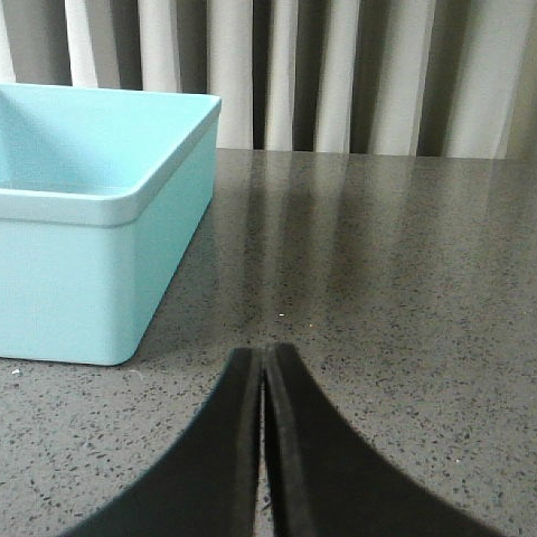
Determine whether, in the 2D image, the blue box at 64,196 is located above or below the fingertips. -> Above.
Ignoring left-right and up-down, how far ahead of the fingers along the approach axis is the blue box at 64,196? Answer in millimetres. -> About 156 mm.
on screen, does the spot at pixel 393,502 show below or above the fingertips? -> Below.
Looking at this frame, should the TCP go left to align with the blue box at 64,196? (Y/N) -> Y
